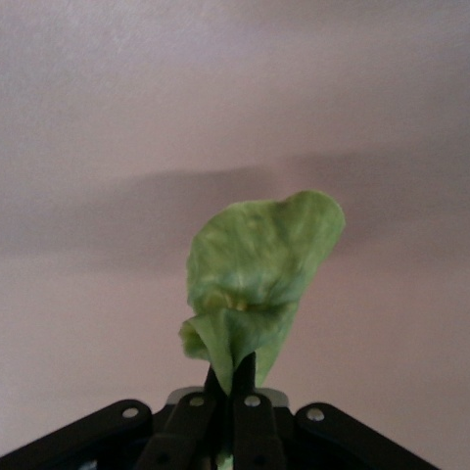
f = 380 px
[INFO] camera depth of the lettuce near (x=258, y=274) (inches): 6
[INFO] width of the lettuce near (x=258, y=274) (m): 0.05
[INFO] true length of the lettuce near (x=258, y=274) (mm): 79
